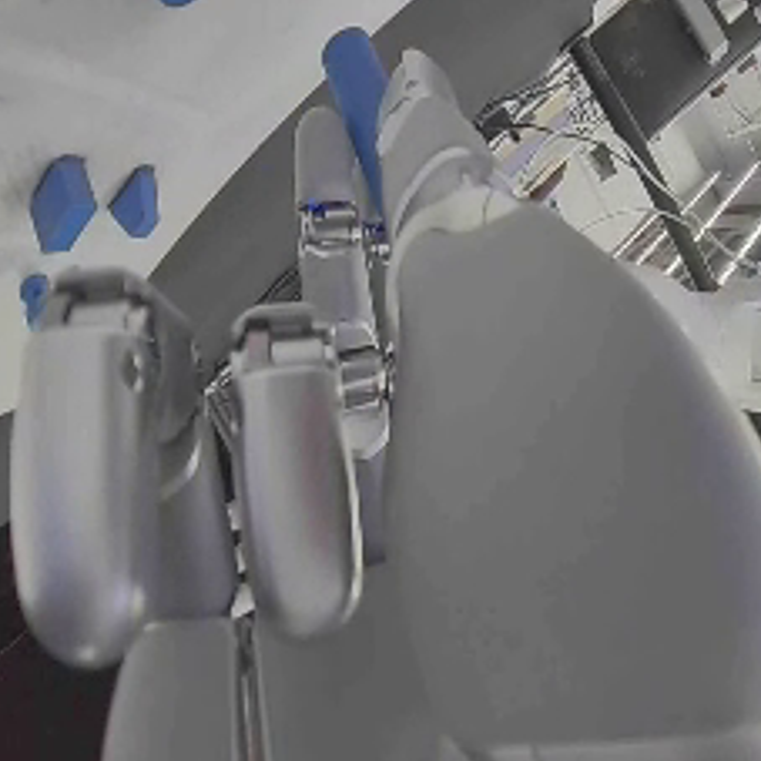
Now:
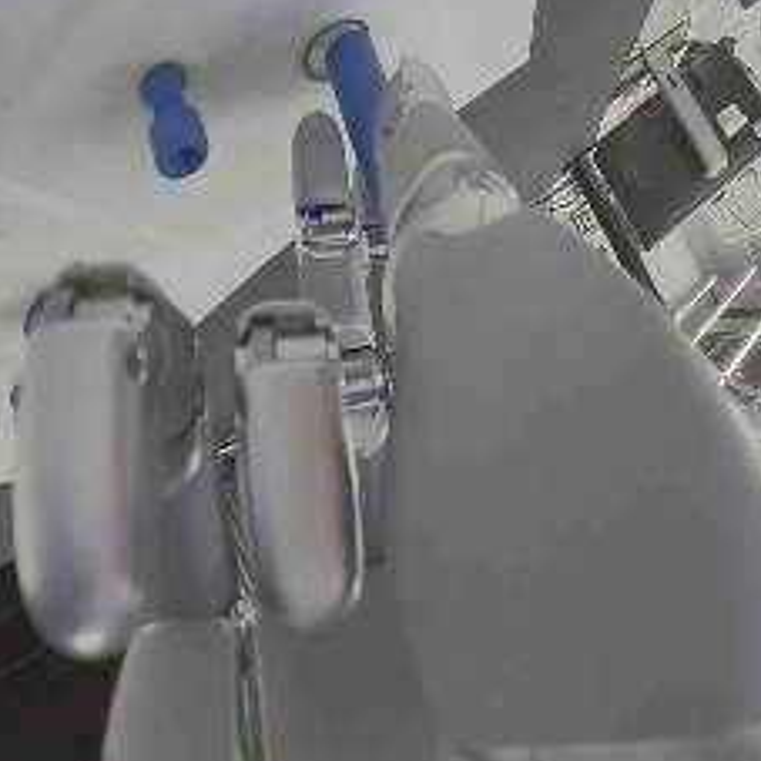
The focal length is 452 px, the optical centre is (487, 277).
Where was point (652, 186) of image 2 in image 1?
[651, 74]
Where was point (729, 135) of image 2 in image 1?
[729, 21]
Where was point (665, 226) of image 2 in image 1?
[665, 115]
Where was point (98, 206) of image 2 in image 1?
[98, 64]
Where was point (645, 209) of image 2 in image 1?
[645, 98]
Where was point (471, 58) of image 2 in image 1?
out of view
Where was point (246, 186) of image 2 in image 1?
[243, 42]
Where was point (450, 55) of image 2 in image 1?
out of view
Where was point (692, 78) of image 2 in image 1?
out of view
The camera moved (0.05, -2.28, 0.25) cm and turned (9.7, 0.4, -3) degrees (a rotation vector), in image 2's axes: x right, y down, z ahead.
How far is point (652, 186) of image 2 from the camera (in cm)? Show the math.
Same point in image 1: (651, 74)
Lens distortion: too large to triangulate
Estimated depth ≈ 127.1 cm
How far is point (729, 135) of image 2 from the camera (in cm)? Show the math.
Same point in image 1: (729, 21)
Lens distortion: too large to triangulate
Estimated depth ≈ 122.0 cm
